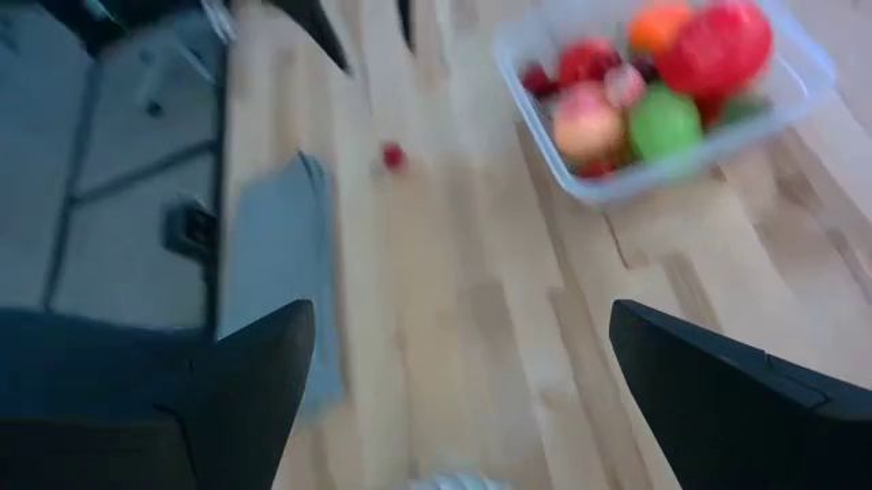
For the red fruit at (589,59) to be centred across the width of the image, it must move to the left.
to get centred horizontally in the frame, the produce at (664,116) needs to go left.
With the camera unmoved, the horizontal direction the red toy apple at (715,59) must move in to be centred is left.
